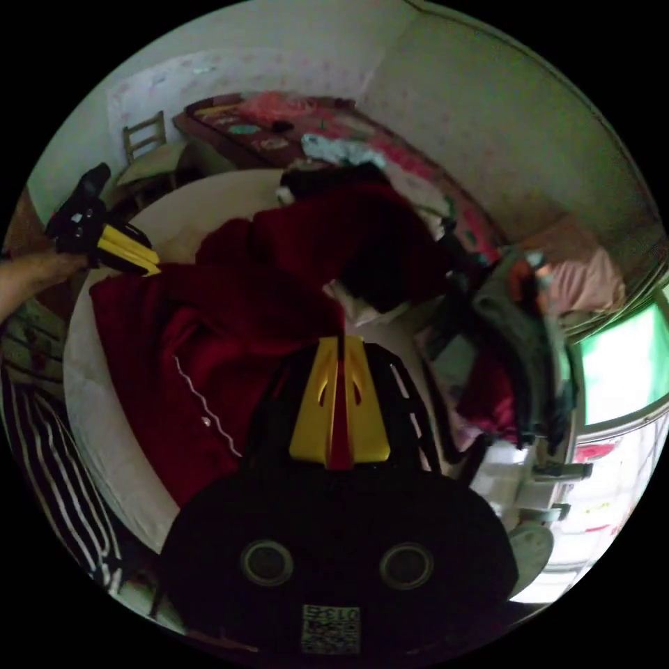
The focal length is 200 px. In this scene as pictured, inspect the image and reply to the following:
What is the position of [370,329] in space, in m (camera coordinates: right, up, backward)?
(0.071, 0.026, -0.421)

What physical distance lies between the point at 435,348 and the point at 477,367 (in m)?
0.104

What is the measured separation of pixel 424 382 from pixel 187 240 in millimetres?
632

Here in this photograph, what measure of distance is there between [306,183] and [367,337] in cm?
37.6

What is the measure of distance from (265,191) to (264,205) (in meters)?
0.068

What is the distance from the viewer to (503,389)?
24.8 cm

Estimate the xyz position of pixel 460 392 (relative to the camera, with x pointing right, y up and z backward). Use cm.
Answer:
(23.8, -9.9, -33.0)

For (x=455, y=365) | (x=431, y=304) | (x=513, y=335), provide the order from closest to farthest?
(x=513, y=335)
(x=455, y=365)
(x=431, y=304)

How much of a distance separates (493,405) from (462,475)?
307 millimetres

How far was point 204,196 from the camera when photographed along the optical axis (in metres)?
0.360

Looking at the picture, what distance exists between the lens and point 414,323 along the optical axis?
47.1 centimetres

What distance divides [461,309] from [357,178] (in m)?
0.405

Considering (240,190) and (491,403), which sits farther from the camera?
(240,190)

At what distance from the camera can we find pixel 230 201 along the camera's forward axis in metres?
0.382

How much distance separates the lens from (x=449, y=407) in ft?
1.359

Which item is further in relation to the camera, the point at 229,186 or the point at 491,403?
the point at 229,186

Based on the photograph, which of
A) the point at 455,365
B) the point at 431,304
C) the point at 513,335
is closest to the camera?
the point at 513,335

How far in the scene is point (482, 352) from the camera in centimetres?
29.0

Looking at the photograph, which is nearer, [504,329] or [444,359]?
[504,329]

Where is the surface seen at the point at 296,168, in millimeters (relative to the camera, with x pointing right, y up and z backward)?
(-99, 415, -363)

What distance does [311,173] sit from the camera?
14.37 inches

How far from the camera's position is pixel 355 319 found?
1.330 ft

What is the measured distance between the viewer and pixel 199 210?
348 millimetres
